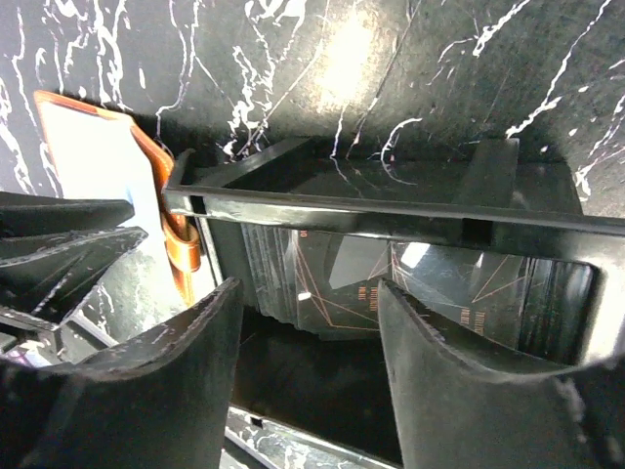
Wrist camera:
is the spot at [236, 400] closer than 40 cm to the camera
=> Yes
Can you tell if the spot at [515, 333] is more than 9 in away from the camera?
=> No
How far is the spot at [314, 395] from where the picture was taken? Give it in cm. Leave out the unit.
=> 17.8
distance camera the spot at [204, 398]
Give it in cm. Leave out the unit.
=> 9.5
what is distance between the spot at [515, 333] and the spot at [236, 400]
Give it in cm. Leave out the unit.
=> 12.9
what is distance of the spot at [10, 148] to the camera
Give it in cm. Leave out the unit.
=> 32.0
